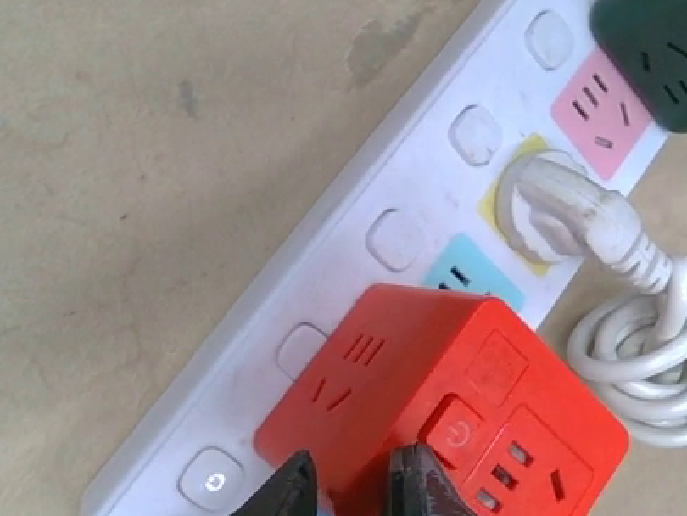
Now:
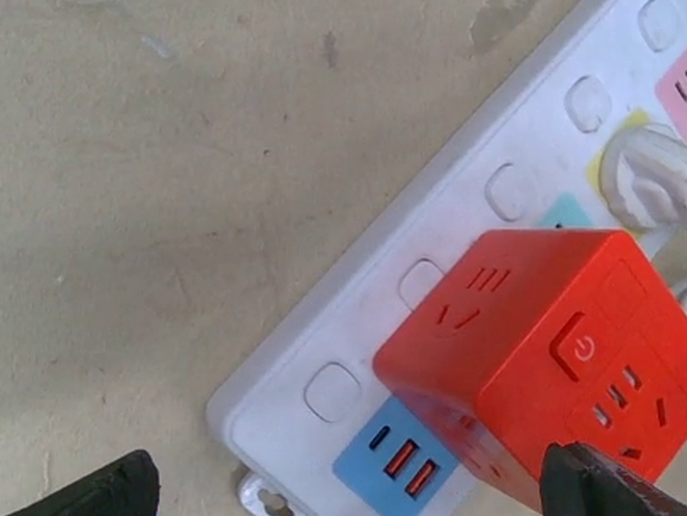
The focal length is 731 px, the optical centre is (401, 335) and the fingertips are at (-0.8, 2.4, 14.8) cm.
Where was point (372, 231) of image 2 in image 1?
[249, 293]
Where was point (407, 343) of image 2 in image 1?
[286, 421]
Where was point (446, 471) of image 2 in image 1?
out of view
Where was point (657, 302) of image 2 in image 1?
[541, 370]
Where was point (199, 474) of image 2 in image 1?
out of view
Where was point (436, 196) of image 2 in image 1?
[312, 253]
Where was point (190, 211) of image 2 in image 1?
[41, 291]
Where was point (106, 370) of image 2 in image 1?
out of view
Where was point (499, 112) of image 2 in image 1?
[376, 156]
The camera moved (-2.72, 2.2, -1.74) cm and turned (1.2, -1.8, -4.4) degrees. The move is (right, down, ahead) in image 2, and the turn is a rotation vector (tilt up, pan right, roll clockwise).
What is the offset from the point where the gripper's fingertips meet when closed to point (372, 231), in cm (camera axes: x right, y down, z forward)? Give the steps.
In image 1: (249, 293)
Lens distortion: small
Without the rotation = (249, 293) rotated by (-1.2, 1.8, 4.4) degrees = (276, 298)
Shift in x = 276 - 372 = -96 px
Pixels from centre = 276 - 401 = -125 px
Depth = (focal length × move right - pixels from centre × move ahead) / shift = (731 × (-2.72) - (-125) × (-1.74)) / (-96) = (-1988.32 - 217.5) / (-96) = -2205.82 / (-96) = 23.0 cm
Right of the camera = (x - centre x) × depth / focal length = (372 - 401) × 23.0 / 731 = -0.9 cm
Down from the camera = (y - centre y) × depth / focal length = (231 - 335) × 23.0 / 731 = -3.3 cm
From the fingertips = (right, down, depth) - fingertips = (-0.9, -3.3, 23.0) - (-0.8, 2.4, 14.8) = (-0.1, -5.7, 8.2) cm
Between the fingers? no
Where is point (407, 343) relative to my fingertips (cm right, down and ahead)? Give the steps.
In image 1: (286, 421)
Lens distortion: small
Without the rotation = (286, 421) rotated by (-1.2, 1.8, 4.4) degrees = (302, 428)
Shift in x = 302 - 407 = -105 px
Pixels from centre = 302 - 401 = -99 px
Depth = (focal length × move right - pixels from centre × move ahead) / shift = (731 × (-2.72) - (-99) × (-1.74)) / (-105) = (-1988.32 - 172.26) / (-105) = -2160.58 / (-105) = 20.6 cm
Right of the camera = (x - centre x) × depth / focal length = (407 - 401) × 20.6 / 731 = 0.2 cm
Down from the camera = (y - centre y) × depth / focal length = (343 - 335) × 20.6 / 731 = 0.2 cm
From the fingertips = (right, down, depth) - fingertips = (0.2, 0.2, 20.6) - (-0.8, 2.4, 14.8) = (1.0, -2.2, 5.8) cm
Between the fingers? no
